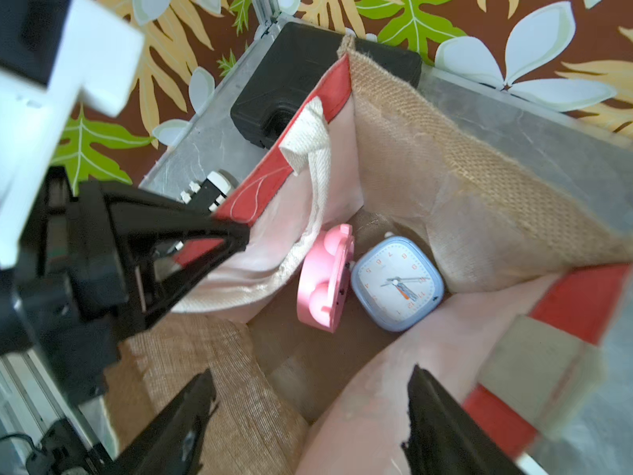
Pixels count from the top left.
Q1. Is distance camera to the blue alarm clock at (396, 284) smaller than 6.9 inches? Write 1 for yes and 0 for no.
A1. 0

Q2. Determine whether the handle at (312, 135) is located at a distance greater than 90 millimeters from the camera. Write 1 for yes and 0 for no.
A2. 1

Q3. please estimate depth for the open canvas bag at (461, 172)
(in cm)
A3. about 16.2 centimeters

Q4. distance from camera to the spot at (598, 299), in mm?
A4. about 116 millimeters

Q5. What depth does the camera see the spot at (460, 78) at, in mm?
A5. about 436 millimeters

